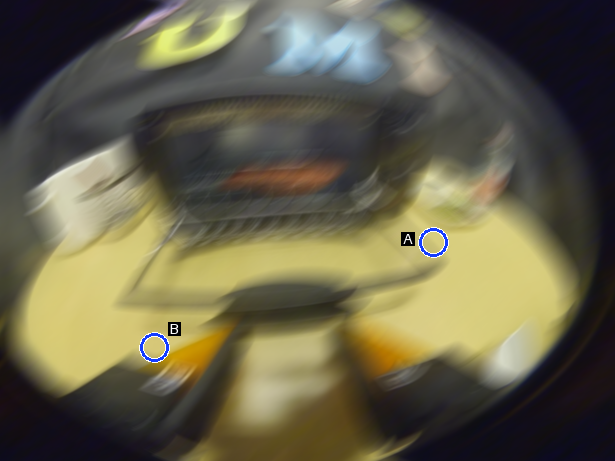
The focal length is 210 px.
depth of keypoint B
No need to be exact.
approx. 116 mm
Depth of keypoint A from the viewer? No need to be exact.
approx. 264 mm
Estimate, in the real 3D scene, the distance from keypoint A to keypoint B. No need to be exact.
approx. 369 mm
